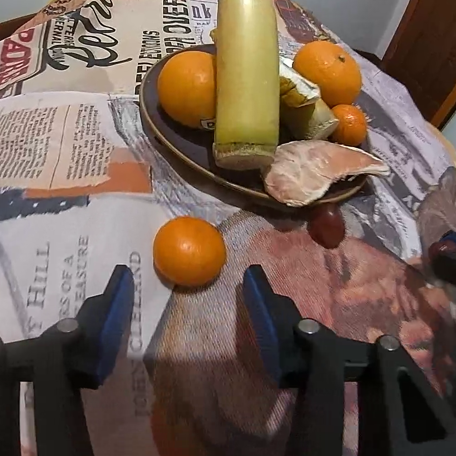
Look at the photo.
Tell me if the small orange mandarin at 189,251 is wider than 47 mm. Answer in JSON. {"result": false}
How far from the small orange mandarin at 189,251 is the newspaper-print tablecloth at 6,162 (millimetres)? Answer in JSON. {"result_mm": 137}
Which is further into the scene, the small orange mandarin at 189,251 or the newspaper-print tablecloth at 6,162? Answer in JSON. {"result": "newspaper-print tablecloth"}
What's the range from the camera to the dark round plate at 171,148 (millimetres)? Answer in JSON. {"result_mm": 167}
